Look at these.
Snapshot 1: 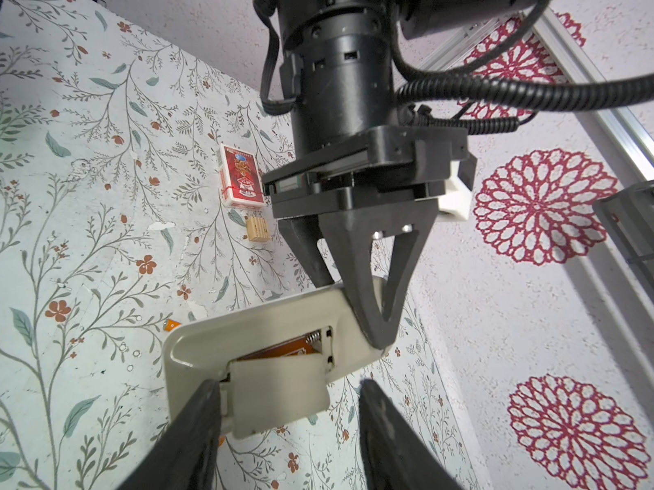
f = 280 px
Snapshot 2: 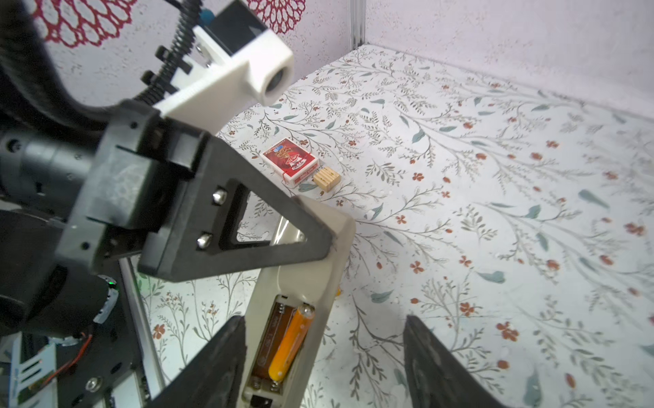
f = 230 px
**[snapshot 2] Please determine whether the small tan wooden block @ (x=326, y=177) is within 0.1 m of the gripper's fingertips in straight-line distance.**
No.

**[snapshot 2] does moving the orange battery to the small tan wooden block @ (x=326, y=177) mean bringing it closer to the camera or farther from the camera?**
Farther.

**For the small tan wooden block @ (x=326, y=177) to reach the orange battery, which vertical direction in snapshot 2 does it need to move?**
Down.

